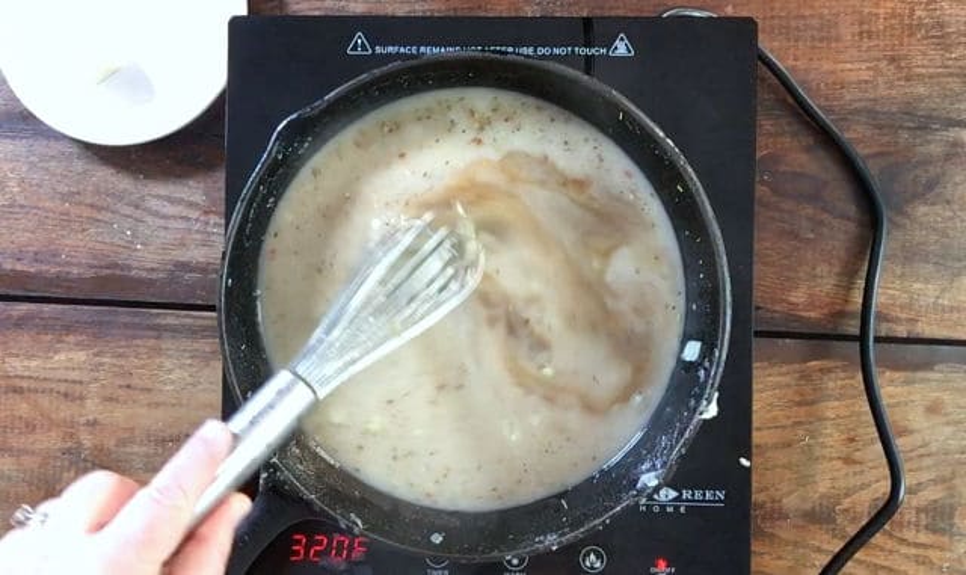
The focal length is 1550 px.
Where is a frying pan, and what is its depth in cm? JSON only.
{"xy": [613, 474], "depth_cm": 82.9}
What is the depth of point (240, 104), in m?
0.850
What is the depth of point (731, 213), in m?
0.845
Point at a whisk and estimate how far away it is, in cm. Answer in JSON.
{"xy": [355, 337], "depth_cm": 80.5}
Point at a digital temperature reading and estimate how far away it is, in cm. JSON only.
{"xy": [326, 548], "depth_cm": 84.3}
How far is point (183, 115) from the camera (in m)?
0.862
